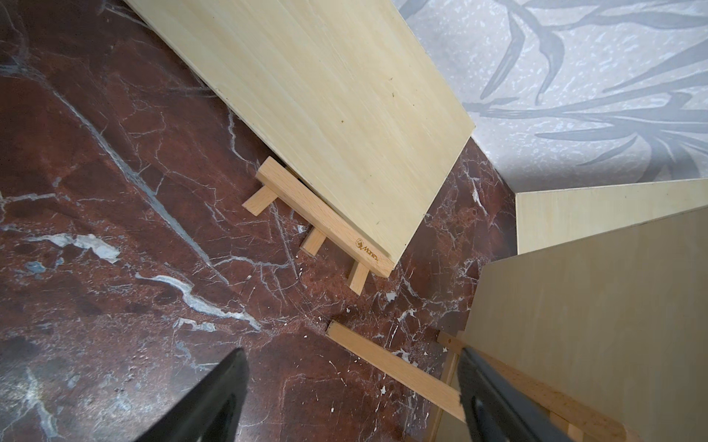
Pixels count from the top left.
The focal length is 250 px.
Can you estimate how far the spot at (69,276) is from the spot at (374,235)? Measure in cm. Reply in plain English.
It's about 29.0cm.
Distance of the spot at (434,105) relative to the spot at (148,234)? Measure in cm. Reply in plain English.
Approximately 41.0cm.
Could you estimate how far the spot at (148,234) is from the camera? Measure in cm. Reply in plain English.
The spot at (148,234) sits about 23.2cm away.
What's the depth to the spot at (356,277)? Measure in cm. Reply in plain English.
Looks like 31.9cm.
